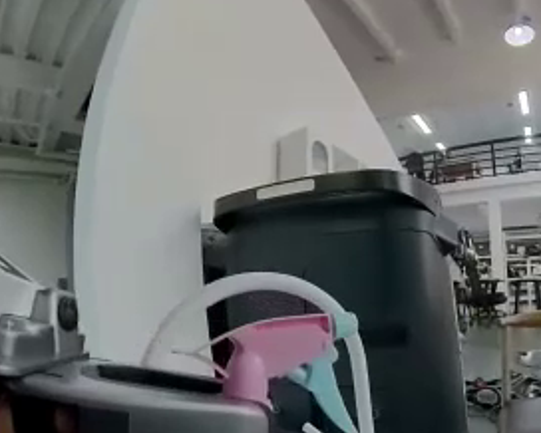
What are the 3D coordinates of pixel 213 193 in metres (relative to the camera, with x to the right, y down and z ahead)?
(-0.313, -0.127, 1.846)

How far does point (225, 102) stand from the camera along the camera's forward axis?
2019 mm

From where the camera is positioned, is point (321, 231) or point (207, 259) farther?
point (207, 259)

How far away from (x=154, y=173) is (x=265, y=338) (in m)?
0.65

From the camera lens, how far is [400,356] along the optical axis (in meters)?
0.49

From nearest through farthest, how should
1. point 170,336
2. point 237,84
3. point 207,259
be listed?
point 170,336
point 207,259
point 237,84

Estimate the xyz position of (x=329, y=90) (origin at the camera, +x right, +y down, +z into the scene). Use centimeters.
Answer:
(46.4, -117.8, 284.7)

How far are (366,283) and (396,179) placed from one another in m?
0.21

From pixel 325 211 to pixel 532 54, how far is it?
234.87 inches

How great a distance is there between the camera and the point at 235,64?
213.5 centimetres

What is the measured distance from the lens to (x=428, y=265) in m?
0.54

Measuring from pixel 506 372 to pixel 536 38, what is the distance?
19.580 ft

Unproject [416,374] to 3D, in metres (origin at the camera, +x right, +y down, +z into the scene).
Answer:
(0.259, 0.301, 0.473)

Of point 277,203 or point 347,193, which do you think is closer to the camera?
point 347,193

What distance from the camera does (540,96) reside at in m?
4.01

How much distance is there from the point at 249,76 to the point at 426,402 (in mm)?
2229

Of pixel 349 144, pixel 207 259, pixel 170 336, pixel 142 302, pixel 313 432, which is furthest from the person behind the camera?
pixel 349 144

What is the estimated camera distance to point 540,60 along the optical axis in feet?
12.39

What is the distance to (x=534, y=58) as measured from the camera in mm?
3828

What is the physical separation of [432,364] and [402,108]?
6.28 meters

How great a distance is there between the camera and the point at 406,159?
602.9 cm

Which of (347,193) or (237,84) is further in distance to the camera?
(237,84)

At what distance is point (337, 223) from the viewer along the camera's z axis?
613 millimetres
